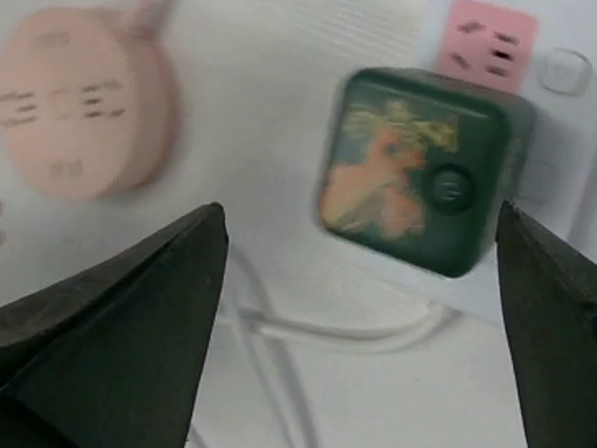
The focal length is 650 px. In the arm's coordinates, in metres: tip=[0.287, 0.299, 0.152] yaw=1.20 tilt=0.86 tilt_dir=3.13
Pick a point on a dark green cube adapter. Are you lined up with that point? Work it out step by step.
Dark green cube adapter: at (425, 158)
Going straight down, the gripper lands at: (429, 188)
Gap right in the image ≈ -0.001 m
Gap up in the image ≈ 0.008 m
Image right, in the arm's axes = (cos(yaw), sin(yaw)) = (cos(1.20), sin(1.20)) = (0.362, 0.932)
Image up, in the arm's axes = (-sin(yaw), cos(yaw)) = (-0.932, 0.362)
Move = gap right × image right + gap up × image up = -0.001 × (0.362, 0.932) + 0.008 × (-0.932, 0.362) = (-0.008, 0.002) m
New position = tip + move = (0.287, 0.299) + (-0.008, 0.002) = (0.279, 0.301) m
Distance to move = √((-0.008)² + 0.002²) = 0.008 m
Lined up (within 0.02 m)? 0.008 < 0.02, so yes
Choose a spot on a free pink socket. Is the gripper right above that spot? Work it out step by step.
Free pink socket: at (487, 43)
Going straight down, the gripper lands at: (429, 188)
Gap right in the image ≈ 0.003 m
Gap up in the image ≈ 0.046 m
Image right, in the arm's axes = (cos(yaw), sin(yaw)) = (cos(1.20), sin(1.20)) = (0.362, 0.932)
Image up, in the arm's axes = (-sin(yaw), cos(yaw)) = (-0.932, 0.362)
Move = gap right × image right + gap up × image up = 0.003 × (0.362, 0.932) + 0.046 × (-0.932, 0.362) = (-0.042, 0.019) m
New position = tip + move = (0.287, 0.299) + (-0.042, 0.019) = (0.245, 0.318) m
Distance to move = √((-0.042)² + 0.019²) = 0.046 m
Lined up (within 0.02 m)? 0.046 ≥ 0.02, so no
